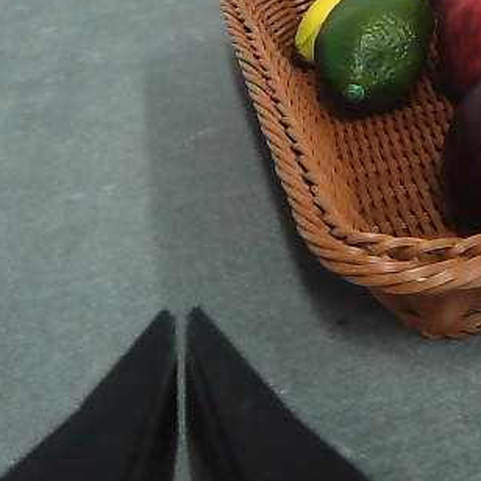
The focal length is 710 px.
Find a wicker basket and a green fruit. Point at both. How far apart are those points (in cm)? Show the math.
Wicker basket: at (359, 175), depth ≈ 33.0 cm
Green fruit: at (374, 41), depth ≈ 34.1 cm
Offset across the image ≈ 6.5 cm
Depth offset = 34.1 − 33.0 = 1.1 cm
Distance = √(offset across the image² + depth offset²) = √(6.5² + 1.1²) = 6.6 cm
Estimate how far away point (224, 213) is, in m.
0.339
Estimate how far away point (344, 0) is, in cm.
36.7
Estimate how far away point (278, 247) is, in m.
0.312
